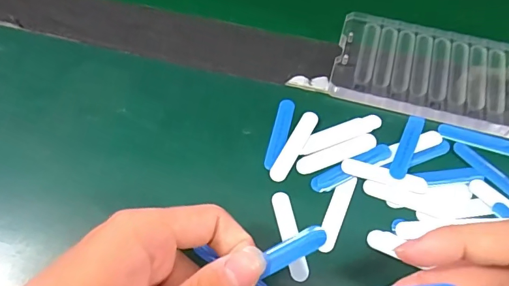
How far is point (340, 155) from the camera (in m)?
0.253
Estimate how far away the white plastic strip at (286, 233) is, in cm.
23.4
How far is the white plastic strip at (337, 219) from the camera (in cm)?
23.9
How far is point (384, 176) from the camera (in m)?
0.246
